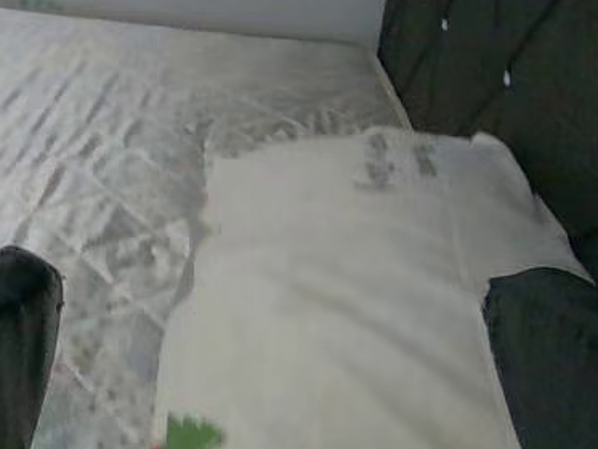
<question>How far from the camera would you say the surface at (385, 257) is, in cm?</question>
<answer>Approx. 44.6 centimetres</answer>
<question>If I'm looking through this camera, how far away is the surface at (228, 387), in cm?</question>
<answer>Approx. 38.0 centimetres</answer>
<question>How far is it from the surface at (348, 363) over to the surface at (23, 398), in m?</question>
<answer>Approx. 0.299 metres</answer>
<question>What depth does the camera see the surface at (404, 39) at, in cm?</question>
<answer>Approx. 122.4 centimetres</answer>
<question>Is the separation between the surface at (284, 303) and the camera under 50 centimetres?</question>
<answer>Yes</answer>
